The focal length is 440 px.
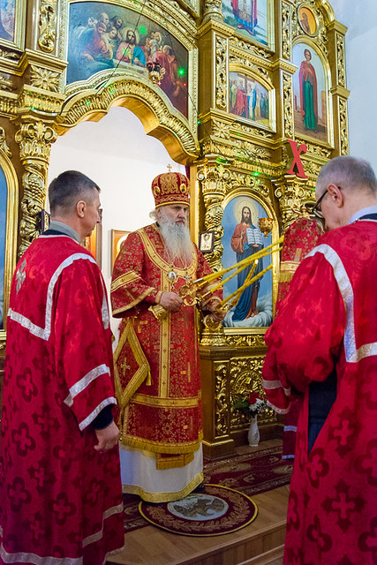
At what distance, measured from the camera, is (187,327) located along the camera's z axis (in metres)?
3.41

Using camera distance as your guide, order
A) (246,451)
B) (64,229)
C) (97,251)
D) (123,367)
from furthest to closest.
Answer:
1. (97,251)
2. (246,451)
3. (123,367)
4. (64,229)

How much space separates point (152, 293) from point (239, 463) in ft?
6.64

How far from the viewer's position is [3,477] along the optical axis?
1983 mm

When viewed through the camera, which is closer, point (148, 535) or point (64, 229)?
point (64, 229)

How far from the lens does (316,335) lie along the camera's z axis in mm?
1421

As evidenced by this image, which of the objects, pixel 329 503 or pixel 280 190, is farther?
pixel 280 190

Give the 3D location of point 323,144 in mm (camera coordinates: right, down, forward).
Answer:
(1834, -1876, 5910)

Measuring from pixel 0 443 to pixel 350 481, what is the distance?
5.53 feet

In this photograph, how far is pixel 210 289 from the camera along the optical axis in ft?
11.1

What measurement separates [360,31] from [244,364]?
4.97m

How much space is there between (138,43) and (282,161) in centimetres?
211

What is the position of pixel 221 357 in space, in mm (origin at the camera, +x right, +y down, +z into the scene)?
(342, 781, 4555)

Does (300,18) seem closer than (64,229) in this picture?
No

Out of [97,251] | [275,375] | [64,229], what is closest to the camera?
[275,375]

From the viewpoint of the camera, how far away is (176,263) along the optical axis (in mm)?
3549

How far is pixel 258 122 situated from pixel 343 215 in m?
4.06

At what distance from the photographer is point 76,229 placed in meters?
2.07

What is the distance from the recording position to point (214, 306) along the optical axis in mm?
3510

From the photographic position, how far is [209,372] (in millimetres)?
4504

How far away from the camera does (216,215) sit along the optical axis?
15.5 ft

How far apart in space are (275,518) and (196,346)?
4.34 feet

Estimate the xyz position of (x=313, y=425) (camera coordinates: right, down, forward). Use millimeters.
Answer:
(433, 493, 1504)
